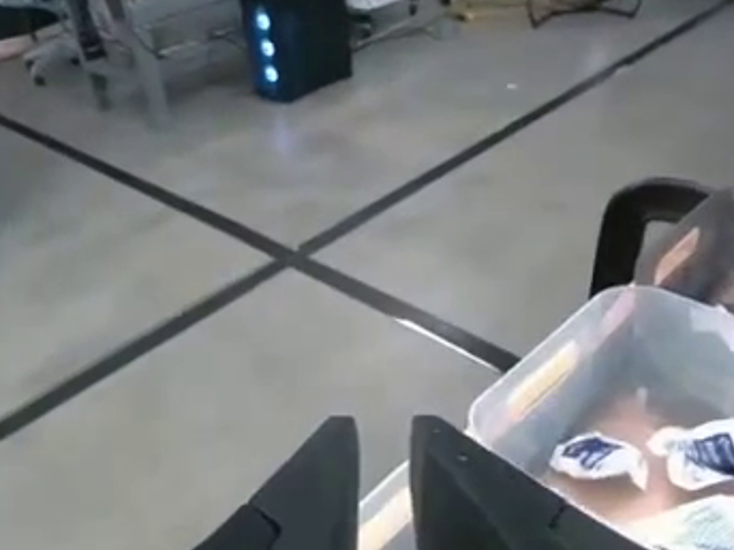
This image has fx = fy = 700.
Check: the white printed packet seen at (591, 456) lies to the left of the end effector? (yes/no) No.
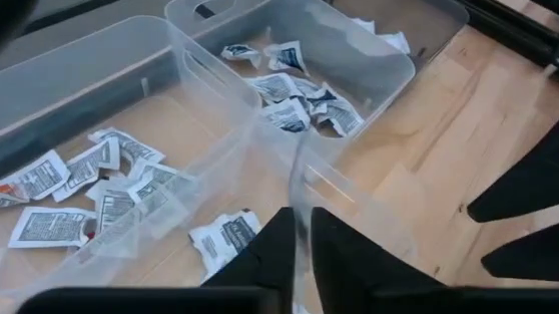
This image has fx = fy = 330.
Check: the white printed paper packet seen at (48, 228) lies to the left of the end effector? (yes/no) Yes.
